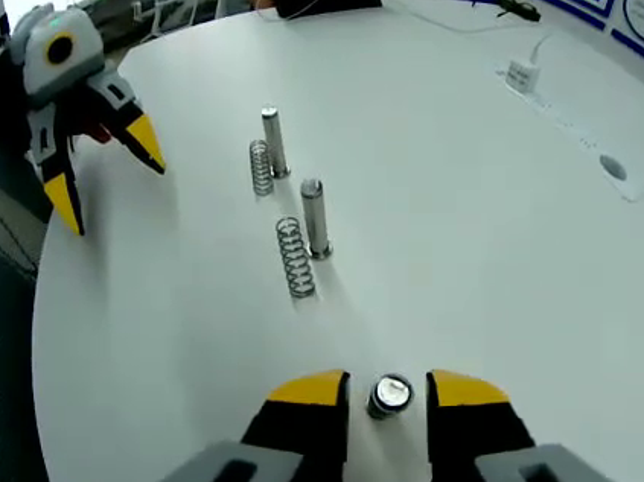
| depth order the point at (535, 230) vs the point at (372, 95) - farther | The point at (372, 95) |
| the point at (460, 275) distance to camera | 187 mm |
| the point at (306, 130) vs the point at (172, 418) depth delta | 134 mm |
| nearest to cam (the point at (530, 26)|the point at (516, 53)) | The point at (516, 53) |
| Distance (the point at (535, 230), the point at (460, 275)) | 79 mm |
